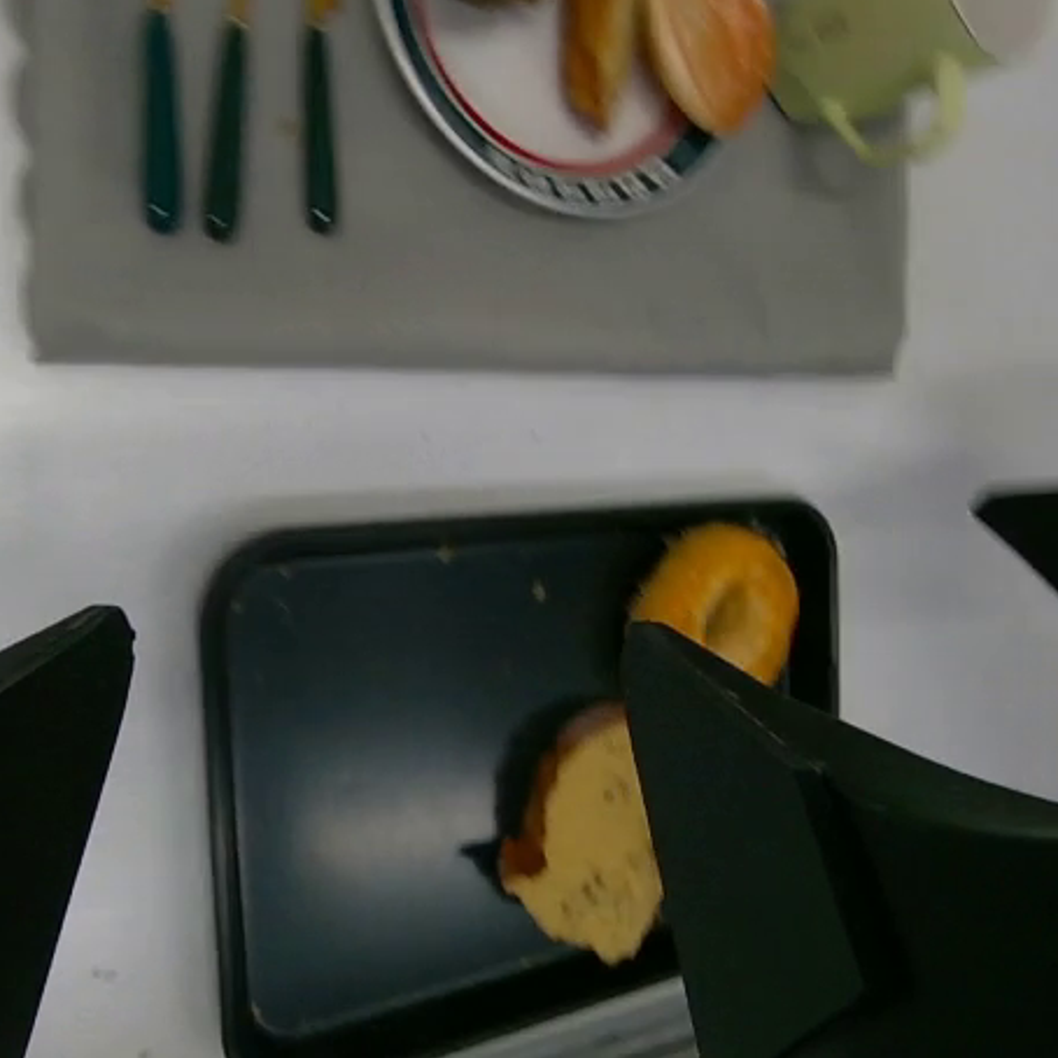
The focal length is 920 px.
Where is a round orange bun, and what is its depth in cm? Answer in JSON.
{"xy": [711, 33], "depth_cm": 40.1}
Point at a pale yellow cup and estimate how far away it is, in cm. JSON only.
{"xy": [870, 31], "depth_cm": 40.8}
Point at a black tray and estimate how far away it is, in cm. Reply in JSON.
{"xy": [378, 660], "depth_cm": 40.5}
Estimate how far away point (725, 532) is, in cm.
44.7
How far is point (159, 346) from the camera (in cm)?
35.3
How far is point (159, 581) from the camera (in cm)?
36.3
